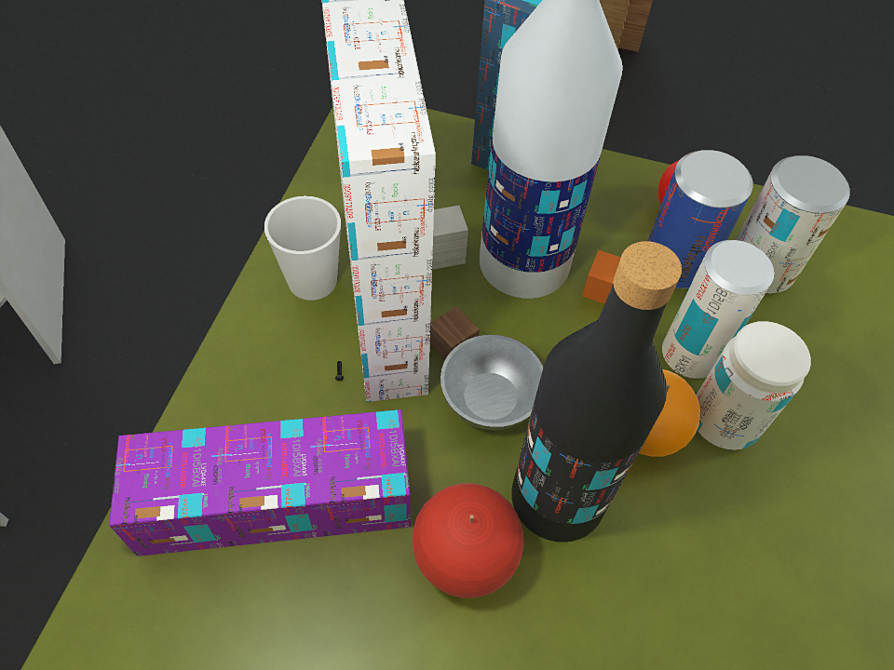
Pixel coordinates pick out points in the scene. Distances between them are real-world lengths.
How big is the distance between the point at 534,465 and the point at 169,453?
262 millimetres

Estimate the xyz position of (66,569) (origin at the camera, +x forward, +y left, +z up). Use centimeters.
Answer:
(146.6, 69.4, -42.7)

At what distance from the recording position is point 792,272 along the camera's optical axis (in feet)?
2.408

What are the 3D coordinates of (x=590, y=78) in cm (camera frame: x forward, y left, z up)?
(55.3, -9.9, 17.6)

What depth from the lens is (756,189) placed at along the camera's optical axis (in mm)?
839

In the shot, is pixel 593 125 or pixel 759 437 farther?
pixel 759 437

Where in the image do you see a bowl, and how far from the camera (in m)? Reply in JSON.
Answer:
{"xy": [491, 381], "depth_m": 0.697}

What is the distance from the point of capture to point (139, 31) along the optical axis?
2301 millimetres

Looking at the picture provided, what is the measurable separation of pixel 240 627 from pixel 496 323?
0.333 meters

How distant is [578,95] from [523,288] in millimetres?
221

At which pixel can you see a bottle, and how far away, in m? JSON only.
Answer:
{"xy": [596, 403], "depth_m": 0.458}

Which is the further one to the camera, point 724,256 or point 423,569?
point 724,256

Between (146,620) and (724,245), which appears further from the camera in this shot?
(724,245)

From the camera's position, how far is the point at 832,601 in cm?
60.8

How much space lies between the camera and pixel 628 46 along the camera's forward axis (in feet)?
7.592

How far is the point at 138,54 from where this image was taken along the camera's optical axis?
7.369 feet

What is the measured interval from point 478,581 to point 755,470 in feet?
0.873

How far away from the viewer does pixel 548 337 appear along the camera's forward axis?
729mm

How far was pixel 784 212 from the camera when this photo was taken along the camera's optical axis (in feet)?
2.225
